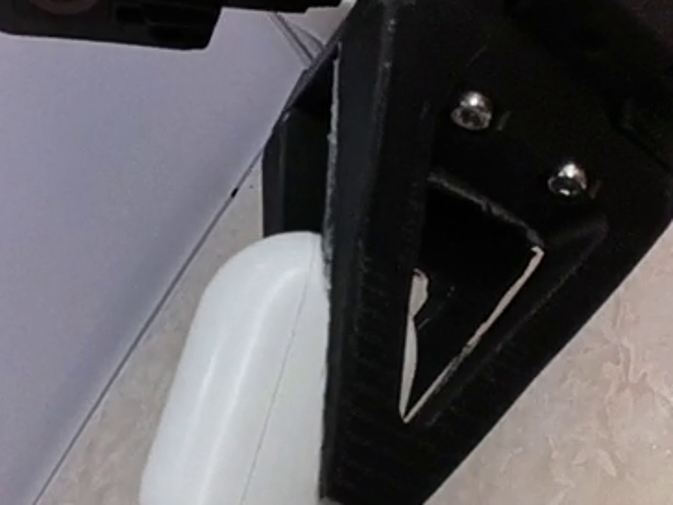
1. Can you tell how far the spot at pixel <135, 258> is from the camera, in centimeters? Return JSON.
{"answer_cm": 70.5}
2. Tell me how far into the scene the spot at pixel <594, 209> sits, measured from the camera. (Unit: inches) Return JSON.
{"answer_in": 4.2}
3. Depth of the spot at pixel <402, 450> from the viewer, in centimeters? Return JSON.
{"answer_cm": 9.6}
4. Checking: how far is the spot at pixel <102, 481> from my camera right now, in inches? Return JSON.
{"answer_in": 21.1}
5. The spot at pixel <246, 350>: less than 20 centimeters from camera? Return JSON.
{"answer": true}
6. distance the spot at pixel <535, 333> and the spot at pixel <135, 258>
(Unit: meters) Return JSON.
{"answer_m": 0.654}
